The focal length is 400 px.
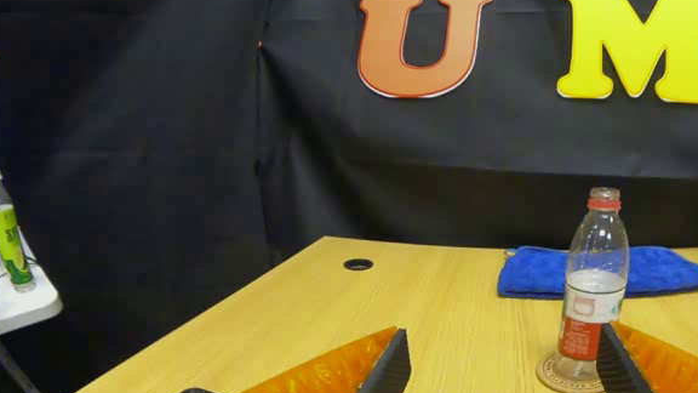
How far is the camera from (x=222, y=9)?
2.435 feet

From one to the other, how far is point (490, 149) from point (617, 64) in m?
0.296

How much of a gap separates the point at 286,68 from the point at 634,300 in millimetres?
822

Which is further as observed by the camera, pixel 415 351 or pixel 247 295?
pixel 247 295

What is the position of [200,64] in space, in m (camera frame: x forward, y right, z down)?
(0.738, -0.339, -0.288)

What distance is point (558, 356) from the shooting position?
29.4cm

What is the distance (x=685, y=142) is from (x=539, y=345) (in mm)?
508

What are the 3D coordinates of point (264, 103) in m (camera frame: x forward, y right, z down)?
(0.841, -0.201, -0.223)

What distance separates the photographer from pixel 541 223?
0.631 meters

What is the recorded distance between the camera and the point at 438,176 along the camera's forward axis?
27.45 inches

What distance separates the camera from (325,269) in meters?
0.637

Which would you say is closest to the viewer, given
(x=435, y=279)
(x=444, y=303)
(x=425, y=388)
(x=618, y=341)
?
(x=618, y=341)

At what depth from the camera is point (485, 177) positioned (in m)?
0.656

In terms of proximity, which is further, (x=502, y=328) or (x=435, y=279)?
(x=435, y=279)

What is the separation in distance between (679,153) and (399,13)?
63.0cm

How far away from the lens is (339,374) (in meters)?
0.117

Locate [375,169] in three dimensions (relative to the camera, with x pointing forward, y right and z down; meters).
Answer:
(0.756, 0.050, -0.060)

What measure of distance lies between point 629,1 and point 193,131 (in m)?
0.896

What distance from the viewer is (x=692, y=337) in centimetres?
27.6

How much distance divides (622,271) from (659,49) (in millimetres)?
546

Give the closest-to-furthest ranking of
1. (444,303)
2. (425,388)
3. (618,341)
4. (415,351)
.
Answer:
(618,341)
(425,388)
(415,351)
(444,303)

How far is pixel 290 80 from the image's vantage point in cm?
81.6

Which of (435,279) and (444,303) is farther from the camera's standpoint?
(435,279)
